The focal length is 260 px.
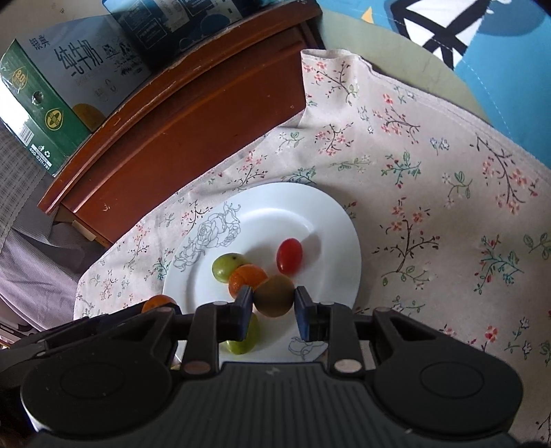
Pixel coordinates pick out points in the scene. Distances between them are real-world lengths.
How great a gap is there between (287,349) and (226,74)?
295 mm

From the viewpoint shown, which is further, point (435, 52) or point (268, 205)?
point (268, 205)

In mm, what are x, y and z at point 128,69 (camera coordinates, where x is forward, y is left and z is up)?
(358, 271, 308)

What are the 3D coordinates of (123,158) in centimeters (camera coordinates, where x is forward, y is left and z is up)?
(29.9, 20.4, 10.0)

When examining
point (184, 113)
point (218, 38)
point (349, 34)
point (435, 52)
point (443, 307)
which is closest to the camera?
point (435, 52)

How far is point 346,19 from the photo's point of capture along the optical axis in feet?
0.581

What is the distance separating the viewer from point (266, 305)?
0.138 meters

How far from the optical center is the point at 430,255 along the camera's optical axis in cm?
17.2

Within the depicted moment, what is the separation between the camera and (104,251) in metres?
0.565

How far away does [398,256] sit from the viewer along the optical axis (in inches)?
7.28

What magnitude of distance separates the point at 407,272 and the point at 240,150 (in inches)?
10.50

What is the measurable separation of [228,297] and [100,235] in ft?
1.027

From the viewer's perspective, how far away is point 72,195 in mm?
307

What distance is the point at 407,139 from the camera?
203mm

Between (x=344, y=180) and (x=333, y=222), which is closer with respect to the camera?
(x=333, y=222)

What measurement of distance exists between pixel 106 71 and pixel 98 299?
0.381 m

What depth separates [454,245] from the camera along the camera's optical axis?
6.42 inches

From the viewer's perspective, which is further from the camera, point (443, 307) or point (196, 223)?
point (196, 223)

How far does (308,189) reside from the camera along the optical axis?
24.8cm

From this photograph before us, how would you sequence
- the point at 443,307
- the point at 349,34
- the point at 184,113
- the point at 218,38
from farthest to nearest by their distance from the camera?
1. the point at 184,113
2. the point at 218,38
3. the point at 349,34
4. the point at 443,307

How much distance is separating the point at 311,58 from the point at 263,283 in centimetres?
23.1

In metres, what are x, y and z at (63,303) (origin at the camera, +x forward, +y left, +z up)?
(0.494, 0.551, -0.190)

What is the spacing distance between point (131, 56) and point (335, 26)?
16.31 inches
